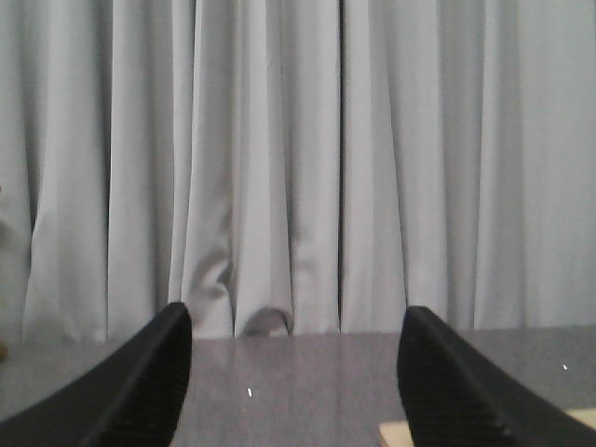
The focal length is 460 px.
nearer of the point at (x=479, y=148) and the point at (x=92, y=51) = The point at (x=92, y=51).
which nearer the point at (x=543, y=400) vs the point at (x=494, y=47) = The point at (x=543, y=400).
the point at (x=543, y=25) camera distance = 82 centimetres.
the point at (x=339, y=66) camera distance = 74 centimetres.
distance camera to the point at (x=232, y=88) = 76 centimetres.
